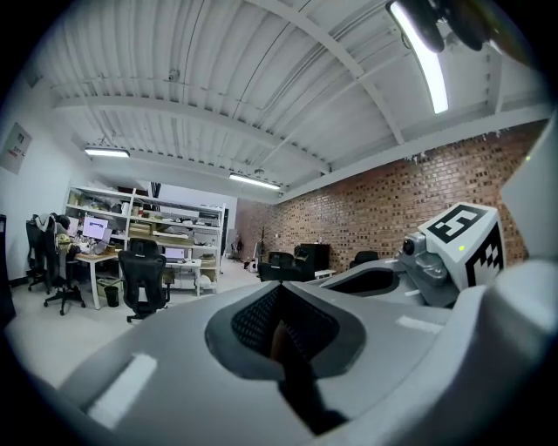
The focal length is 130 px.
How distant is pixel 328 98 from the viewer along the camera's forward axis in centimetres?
153.4

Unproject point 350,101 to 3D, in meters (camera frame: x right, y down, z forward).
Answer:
(0.997, -1.664, 1.527)

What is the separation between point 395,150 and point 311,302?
2.98m

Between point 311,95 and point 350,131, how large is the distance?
1.05 m

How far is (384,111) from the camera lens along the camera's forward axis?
129.7 centimetres

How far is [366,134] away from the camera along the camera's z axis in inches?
82.10

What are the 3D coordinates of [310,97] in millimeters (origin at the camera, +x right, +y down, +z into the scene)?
(394, -1688, 1587)

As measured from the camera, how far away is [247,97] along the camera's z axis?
1.61m

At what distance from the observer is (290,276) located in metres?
1.49

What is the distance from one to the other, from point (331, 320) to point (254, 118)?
263.8cm

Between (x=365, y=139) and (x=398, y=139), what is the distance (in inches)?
25.67

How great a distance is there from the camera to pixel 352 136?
2.20 metres

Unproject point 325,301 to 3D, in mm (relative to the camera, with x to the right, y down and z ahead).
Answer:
(24, 53, 66)

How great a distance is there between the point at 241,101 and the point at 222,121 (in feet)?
1.53

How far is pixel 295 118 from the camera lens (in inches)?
77.91

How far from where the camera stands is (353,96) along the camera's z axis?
143.4 cm

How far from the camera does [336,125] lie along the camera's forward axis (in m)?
2.02
